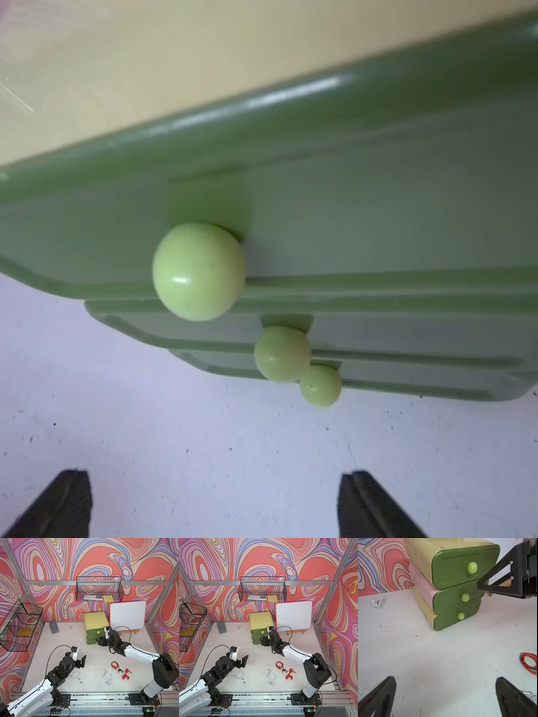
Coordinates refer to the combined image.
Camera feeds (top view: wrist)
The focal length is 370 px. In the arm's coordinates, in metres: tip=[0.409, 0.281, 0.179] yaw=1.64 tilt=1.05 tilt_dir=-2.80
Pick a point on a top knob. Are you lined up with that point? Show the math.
Top knob: at (198, 272)
Going straight down, the gripper lands at: (338, 506)
Offset right in the image ≈ 0.009 m (as if seen from straight overhead; perspective puts the point's pixel left of the landing spot)
Offset up in the image ≈ 0.041 m
Image right, in the arm's axes = (cos(yaw), sin(yaw)) = (cos(1.64), sin(1.64)) = (-0.069, 0.998)
Image up, in the arm's axes = (-sin(yaw), cos(yaw)) = (-0.998, -0.069)
Move = offset right × image right + offset up × image up = 0.009 × (-0.069, 0.998) + 0.041 × (-0.998, -0.069) = (-0.042, 0.006) m
Goal = tip + move = (0.409, 0.281) + (-0.042, 0.006) = (0.367, 0.287) m
Distance to move = √((-0.042)² + 0.006²) = 0.042 m
Lined up (within 0.02 m)? 0.042 ≥ 0.02, so no
